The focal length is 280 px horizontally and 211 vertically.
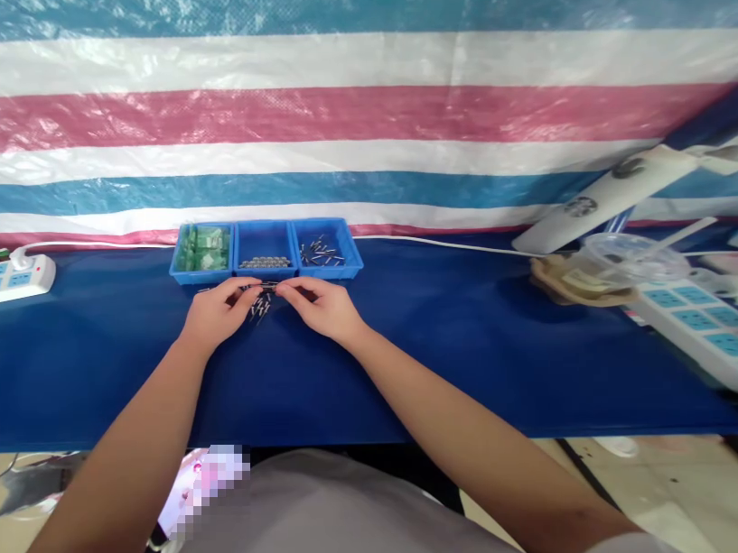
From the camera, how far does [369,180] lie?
1.547 feet

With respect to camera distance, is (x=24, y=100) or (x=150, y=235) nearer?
(x=24, y=100)

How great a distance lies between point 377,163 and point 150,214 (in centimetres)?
37.6

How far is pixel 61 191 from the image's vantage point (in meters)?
0.279

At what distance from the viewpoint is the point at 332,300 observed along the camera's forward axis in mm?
364

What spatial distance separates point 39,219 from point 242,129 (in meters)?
0.401

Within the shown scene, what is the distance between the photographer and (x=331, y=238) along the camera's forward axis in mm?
535

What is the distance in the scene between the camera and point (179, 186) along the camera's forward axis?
35.9cm

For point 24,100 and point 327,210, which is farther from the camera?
point 327,210

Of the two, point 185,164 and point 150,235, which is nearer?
point 185,164

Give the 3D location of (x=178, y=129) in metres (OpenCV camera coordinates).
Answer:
(-0.222, -0.244, 0.290)

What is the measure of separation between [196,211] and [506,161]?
461mm

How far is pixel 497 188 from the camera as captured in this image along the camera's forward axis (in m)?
0.527

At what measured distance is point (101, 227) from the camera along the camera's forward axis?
357mm

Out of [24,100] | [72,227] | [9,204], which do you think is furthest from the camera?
[72,227]

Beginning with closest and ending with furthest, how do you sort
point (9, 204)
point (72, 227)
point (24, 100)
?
point (24, 100), point (9, 204), point (72, 227)

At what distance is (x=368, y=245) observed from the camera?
0.660 meters

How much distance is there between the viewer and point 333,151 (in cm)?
40.5

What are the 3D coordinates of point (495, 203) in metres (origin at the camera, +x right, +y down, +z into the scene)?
(0.183, -0.154, 0.559)

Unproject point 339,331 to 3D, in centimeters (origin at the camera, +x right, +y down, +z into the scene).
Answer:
(-3.5, 8.8, 35.8)

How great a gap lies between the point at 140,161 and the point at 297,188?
9.32 inches

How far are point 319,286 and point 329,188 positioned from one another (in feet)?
0.736

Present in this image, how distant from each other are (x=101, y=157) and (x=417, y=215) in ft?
1.684
